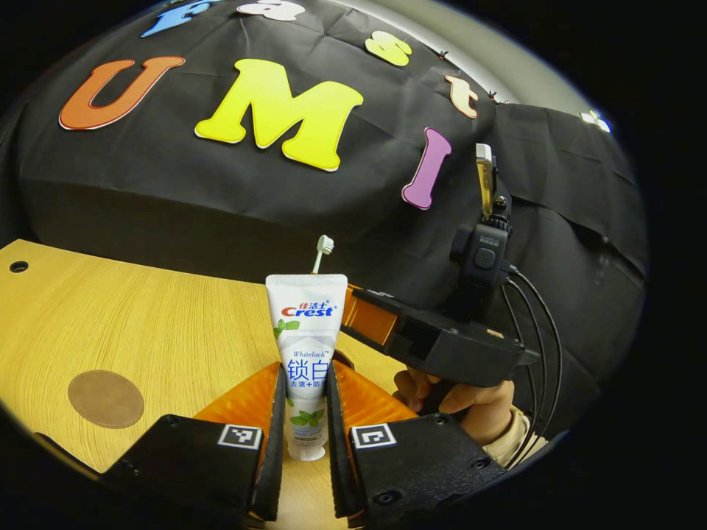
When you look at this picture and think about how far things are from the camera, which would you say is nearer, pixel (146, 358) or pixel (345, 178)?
pixel (146, 358)
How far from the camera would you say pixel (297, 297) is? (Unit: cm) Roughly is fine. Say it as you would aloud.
twelve centimetres
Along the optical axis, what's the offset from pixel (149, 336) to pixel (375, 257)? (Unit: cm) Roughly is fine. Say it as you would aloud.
forty-seven centimetres
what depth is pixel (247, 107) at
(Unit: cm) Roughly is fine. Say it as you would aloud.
thirty-five centimetres
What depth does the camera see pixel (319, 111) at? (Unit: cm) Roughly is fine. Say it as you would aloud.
forty-four centimetres
